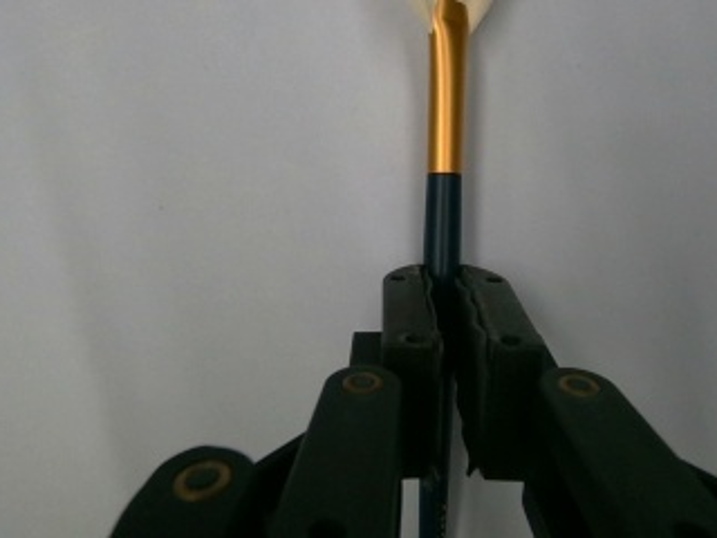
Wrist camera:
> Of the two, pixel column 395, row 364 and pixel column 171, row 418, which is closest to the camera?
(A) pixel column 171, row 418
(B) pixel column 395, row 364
B
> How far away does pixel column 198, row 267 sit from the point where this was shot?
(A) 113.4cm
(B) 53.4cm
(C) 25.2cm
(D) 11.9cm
D
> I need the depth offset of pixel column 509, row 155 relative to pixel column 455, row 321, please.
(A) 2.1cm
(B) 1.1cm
A
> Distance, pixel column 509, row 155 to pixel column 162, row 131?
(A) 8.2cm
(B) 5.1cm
A
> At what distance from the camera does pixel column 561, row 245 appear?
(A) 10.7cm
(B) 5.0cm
A
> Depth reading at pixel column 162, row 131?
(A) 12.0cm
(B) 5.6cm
A
